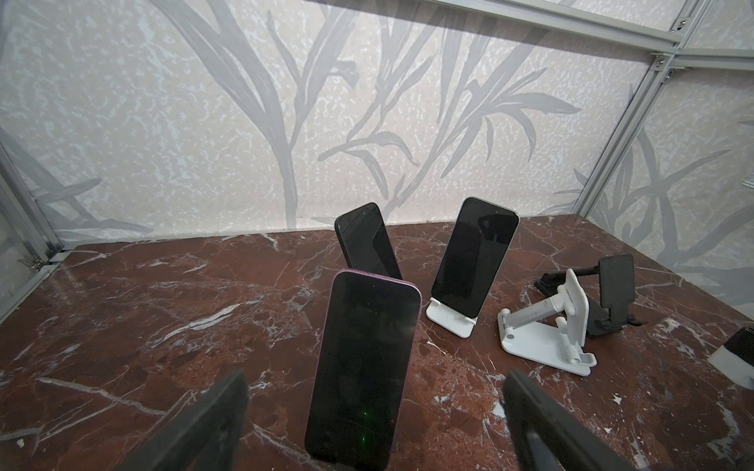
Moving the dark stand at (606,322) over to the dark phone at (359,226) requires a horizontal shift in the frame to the left.
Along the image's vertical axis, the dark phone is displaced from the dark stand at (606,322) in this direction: up.
